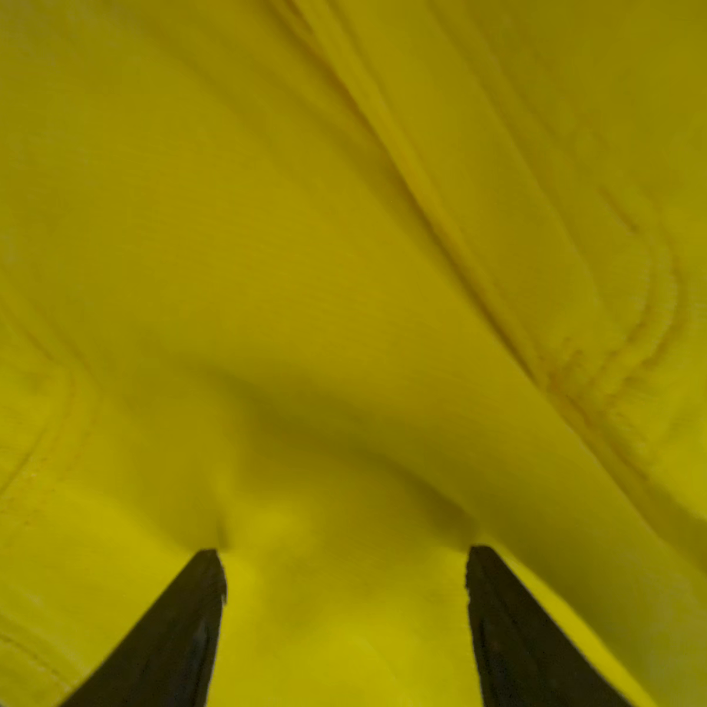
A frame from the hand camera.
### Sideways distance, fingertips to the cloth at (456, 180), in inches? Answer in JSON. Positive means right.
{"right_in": 1.0}

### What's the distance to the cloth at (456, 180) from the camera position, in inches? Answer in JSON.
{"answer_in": 3.1}

